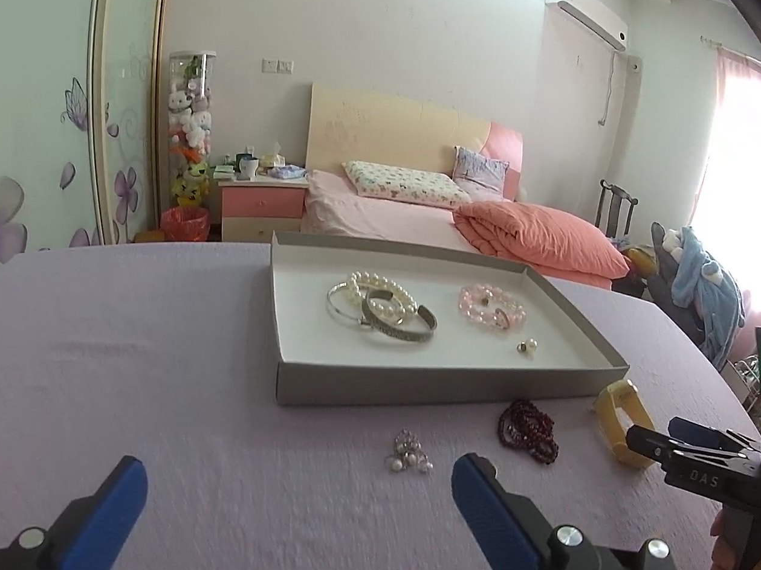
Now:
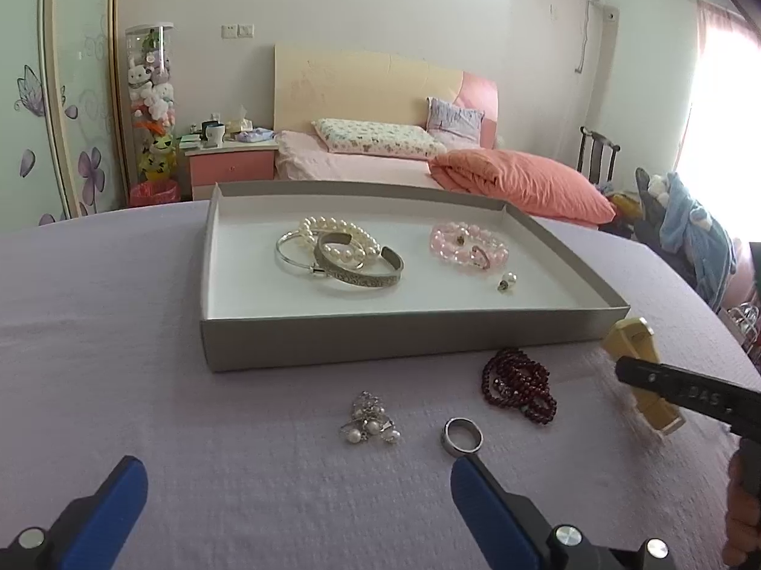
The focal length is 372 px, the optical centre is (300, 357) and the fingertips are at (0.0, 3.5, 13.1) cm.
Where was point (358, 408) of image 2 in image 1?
[399, 443]
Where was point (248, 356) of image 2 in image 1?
[312, 395]
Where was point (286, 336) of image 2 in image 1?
[347, 381]
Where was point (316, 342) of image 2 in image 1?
[369, 388]
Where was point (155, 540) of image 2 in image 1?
[233, 541]
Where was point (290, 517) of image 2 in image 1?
[346, 527]
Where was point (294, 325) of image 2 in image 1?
[356, 373]
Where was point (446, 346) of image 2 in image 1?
[471, 396]
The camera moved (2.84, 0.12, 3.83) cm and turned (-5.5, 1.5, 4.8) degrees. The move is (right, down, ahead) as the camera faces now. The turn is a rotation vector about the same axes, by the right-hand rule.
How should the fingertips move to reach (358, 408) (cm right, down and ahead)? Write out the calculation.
Same point in image 1: (399, 443)
Lens distortion: too large to triangulate
Estimated depth ≈ 17.9 cm
Right of the camera = (x - centre x) × depth / focal length = (358 - 300) × 17.9 / 372 = 2.8 cm
Down from the camera = (y - centre y) × depth / focal length = (408 - 357) × 17.9 / 372 = 2.5 cm
Offset = (right, down, depth) - fingertips = (2.8, 2.5, 17.9) - (0.0, 3.5, 13.1) = (2.8, -1.0, 4.8) cm
If I closed now, would that point be between the fingertips? no
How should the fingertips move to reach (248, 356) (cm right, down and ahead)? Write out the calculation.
Same point in image 1: (312, 395)
Lens distortion: small
Corrected for the turn = (312, 395) rotated by (5.5, -1.5, -4.8) degrees = (304, 358)
Shift in x = 304 - 248 = 56 px
Pixels from centre = 304 - 300 = 4 px
Depth = (focal length × move right - pixels from centre × move ahead) / shift = (372 × 2.84 - 4 × 3.83) / 56 = (1056.48 - 15.32) / 56 = 1041.16 / 56 = 18.6 cm
Right of the camera = (x - centre x) × depth / focal length = (248 - 300) × 18.6 / 372 = -2.6 cm
Down from the camera = (y - centre y) × depth / focal length = (356 - 357) × 18.6 / 372 = -0.1 cm
Offset = (right, down, depth) - fingertips = (-2.6, -0.1, 18.6) - (0.0, 3.5, 13.1) = (-2.6, -3.6, 5.5) cm
If I closed now, would that point be between the fingertips? no
